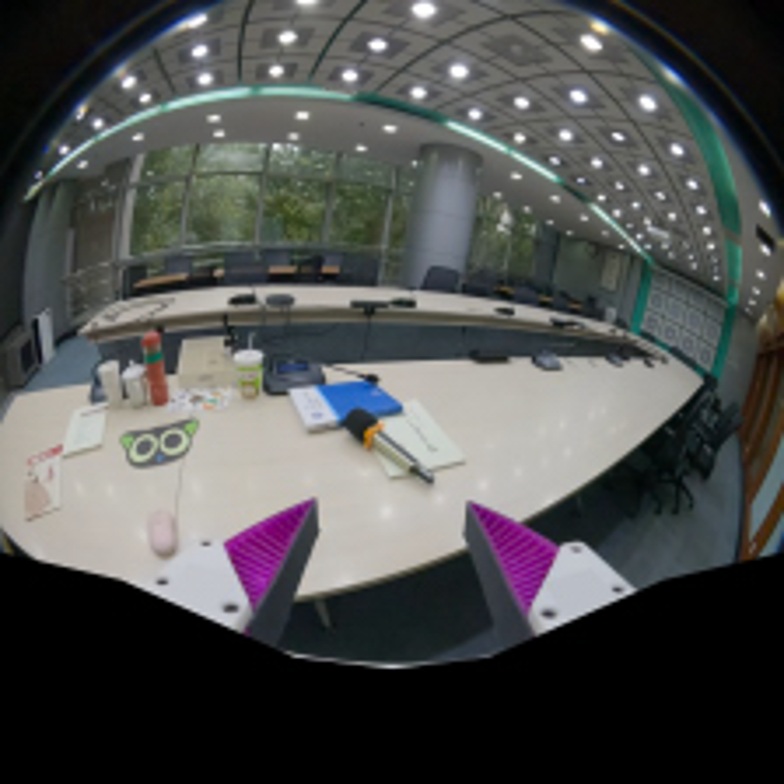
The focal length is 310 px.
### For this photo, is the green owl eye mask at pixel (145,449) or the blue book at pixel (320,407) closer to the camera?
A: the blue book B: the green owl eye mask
B: the green owl eye mask

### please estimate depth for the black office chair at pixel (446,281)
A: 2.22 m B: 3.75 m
B: 3.75 m

